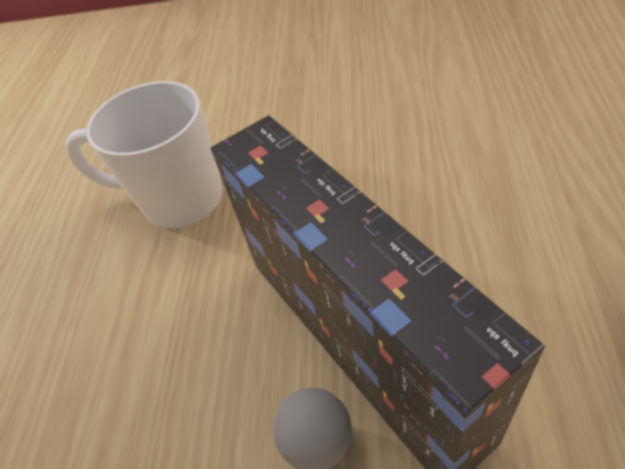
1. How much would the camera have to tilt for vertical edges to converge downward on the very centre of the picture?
40 deg
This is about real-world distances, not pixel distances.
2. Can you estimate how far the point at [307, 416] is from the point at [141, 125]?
25.8 cm
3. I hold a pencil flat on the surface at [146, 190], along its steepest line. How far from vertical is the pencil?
5 deg
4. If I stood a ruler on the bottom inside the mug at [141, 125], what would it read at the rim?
7.6 cm
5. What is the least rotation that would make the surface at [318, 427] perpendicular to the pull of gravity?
24 deg
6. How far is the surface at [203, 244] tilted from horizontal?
0 deg
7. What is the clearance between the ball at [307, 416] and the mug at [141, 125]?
16.6 cm
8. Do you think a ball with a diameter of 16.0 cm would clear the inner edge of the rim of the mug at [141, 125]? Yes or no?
no
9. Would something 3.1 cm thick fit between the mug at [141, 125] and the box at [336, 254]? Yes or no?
yes
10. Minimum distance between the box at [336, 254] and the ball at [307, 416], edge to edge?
1.5 cm
